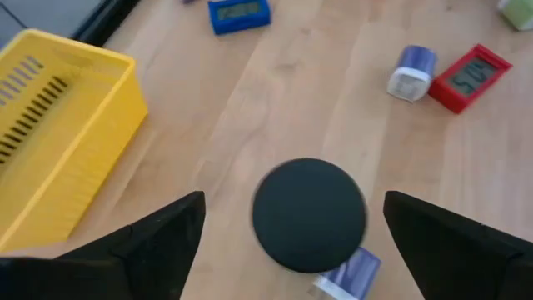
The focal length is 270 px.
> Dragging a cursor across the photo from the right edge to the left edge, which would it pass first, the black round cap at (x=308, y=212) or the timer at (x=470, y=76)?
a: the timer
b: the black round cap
a: the timer
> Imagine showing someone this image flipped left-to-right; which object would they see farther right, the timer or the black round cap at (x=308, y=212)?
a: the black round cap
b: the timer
a: the black round cap
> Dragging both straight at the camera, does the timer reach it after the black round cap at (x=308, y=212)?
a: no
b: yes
b: yes
